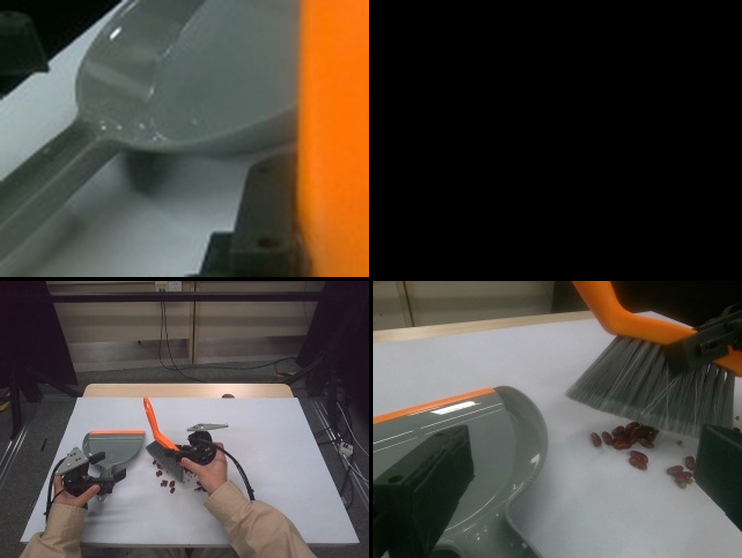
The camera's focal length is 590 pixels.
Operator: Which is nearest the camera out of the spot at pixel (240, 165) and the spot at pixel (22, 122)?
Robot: the spot at pixel (240, 165)
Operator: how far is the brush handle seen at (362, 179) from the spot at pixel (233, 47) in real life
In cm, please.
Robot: roughly 23.1cm
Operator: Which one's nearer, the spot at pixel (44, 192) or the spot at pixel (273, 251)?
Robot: the spot at pixel (273, 251)
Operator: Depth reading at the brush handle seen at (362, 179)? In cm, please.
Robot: roughly 8.2cm
